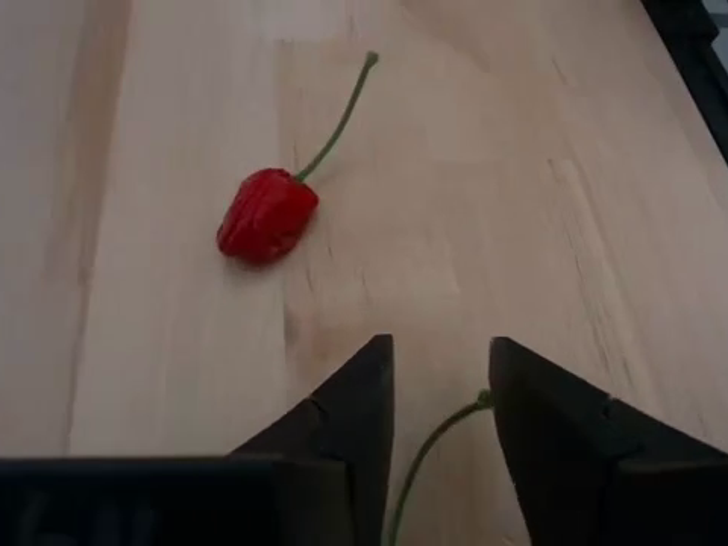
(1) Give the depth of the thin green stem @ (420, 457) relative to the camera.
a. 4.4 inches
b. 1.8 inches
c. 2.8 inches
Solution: a
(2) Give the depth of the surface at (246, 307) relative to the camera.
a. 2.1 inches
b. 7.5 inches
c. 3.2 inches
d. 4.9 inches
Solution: d
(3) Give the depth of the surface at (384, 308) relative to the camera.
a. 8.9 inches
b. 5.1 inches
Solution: b
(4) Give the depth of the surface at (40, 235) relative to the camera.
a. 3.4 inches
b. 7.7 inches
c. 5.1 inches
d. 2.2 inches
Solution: c
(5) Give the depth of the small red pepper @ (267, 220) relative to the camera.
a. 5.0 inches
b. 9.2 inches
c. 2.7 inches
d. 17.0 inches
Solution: a
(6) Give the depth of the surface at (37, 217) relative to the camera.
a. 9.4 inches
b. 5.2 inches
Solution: b
